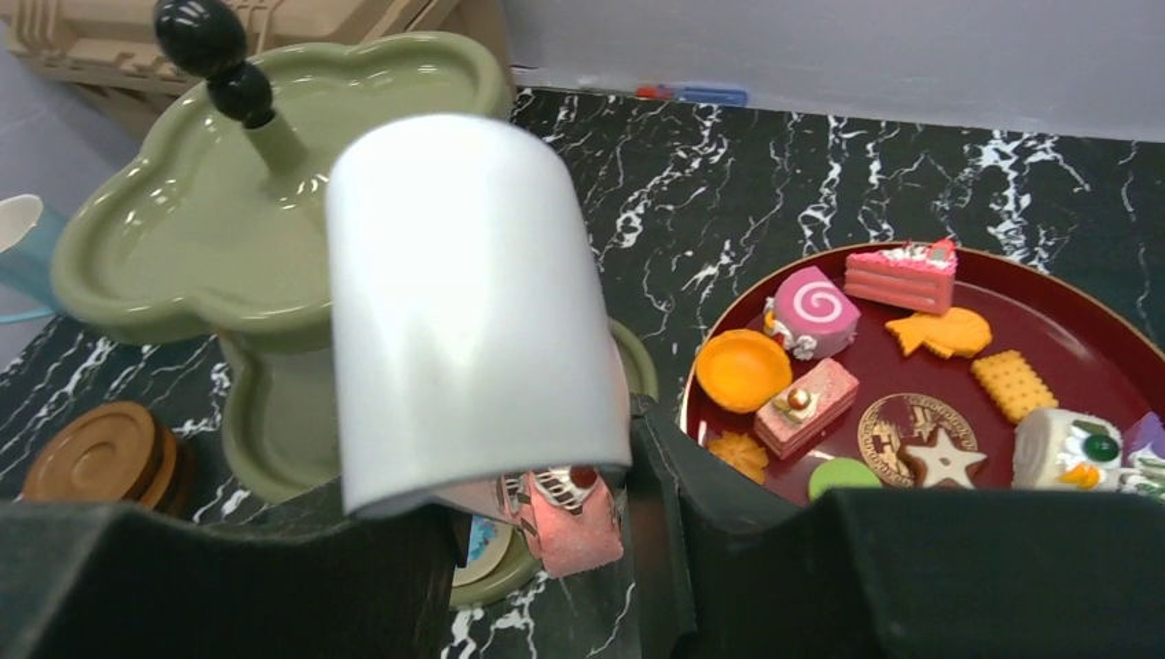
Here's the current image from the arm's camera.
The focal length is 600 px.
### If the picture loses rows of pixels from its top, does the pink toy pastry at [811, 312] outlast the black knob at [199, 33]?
Yes

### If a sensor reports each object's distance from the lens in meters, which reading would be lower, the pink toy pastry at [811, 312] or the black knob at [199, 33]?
The black knob

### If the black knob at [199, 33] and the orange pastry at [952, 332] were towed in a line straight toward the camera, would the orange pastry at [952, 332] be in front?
No

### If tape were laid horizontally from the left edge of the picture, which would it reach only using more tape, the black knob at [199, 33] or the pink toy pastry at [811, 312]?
The pink toy pastry

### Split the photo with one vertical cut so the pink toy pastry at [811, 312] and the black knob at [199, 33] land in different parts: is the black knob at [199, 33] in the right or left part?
Left

